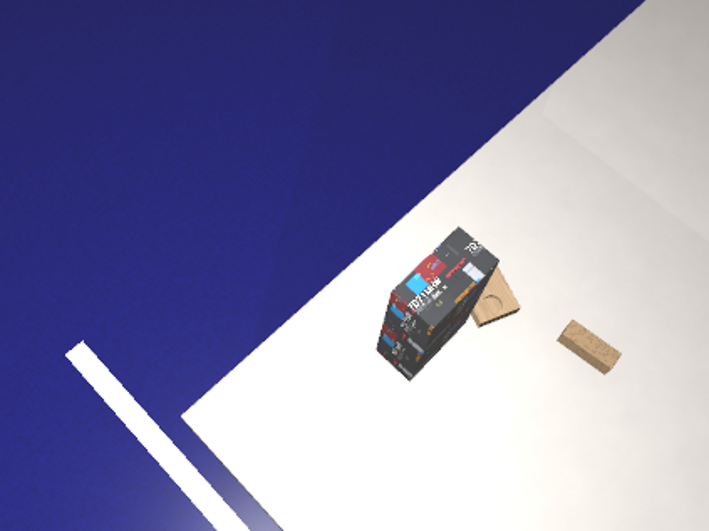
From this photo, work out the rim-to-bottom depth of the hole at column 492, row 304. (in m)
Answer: 0.008
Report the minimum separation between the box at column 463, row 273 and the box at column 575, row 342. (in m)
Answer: 0.145
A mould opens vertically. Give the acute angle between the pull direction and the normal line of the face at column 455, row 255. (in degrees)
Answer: 0
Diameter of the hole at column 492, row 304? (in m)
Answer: 0.031
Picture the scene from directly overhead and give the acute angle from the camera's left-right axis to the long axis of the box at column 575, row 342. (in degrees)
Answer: 38
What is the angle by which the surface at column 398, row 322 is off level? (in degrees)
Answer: 90
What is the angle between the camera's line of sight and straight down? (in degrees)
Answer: 25
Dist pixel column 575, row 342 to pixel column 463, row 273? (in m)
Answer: 0.294
